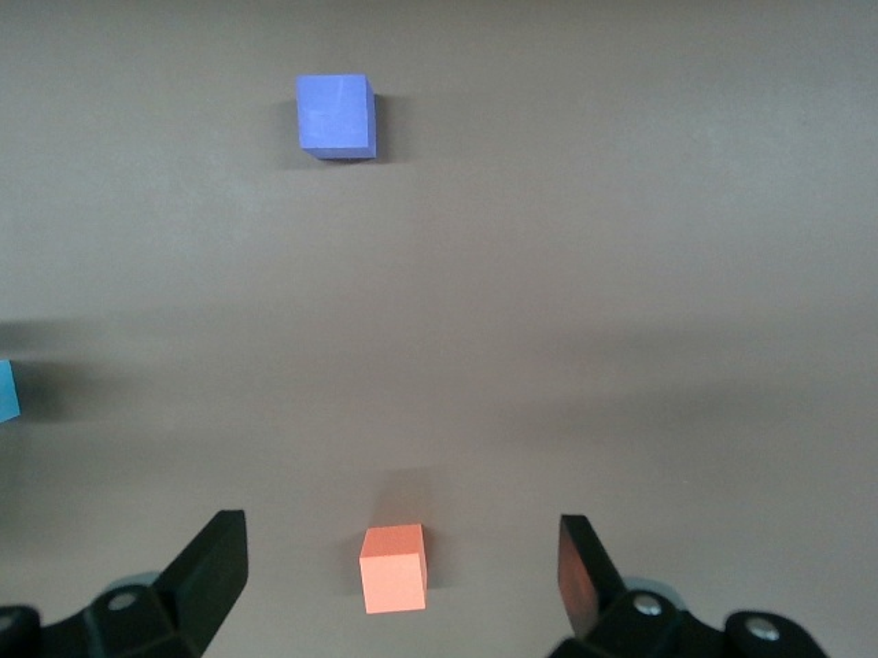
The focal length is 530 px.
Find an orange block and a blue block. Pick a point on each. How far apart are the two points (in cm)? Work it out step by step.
Orange block: at (394, 566), depth ≈ 53.3 cm
Blue block: at (7, 391), depth ≈ 54.1 cm
Offset across the image ≈ 43.6 cm
Depth offset = 54.1 - 53.3 = 0.8 cm
Straight-line distance = √(offset across the image² + depth offset²) = √(43.6² + 0.8²) = 43.6 cm
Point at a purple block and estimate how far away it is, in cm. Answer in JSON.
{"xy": [336, 117], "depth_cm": 45.4}
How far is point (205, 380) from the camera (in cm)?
55.2
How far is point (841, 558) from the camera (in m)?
0.60
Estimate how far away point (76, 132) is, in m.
0.51
